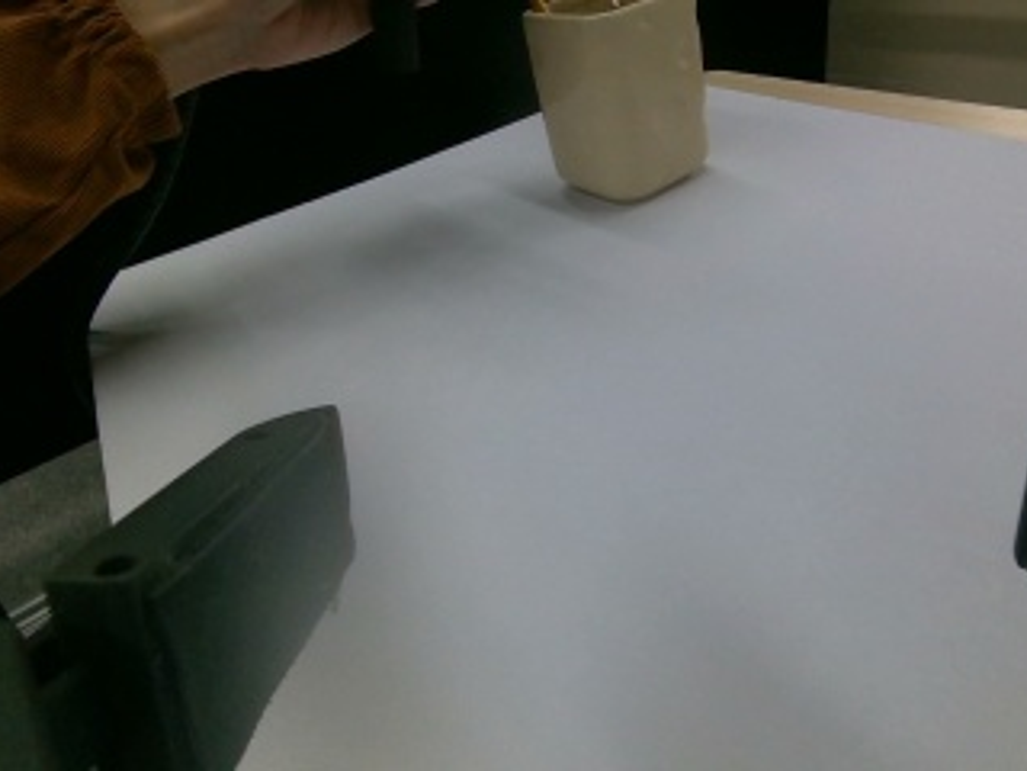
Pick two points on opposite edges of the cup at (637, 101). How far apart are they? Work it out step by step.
True span ≈ 9.9 cm
Opposite edges: (540, 101), (704, 101)
Span in pixels = 704 - 540 = 164 px
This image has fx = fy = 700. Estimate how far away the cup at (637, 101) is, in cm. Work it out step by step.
Depth = focal length · true span / span in pixels = 700 · 9.9 / 164 = 42.3 cm
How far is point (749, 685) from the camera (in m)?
0.181
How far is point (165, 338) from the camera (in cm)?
40.8
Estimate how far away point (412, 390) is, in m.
0.317
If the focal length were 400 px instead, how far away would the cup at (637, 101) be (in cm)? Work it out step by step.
Depth = focal length · true span / span in pixels = 400 · 9.9 / 164 = 24.1 cm
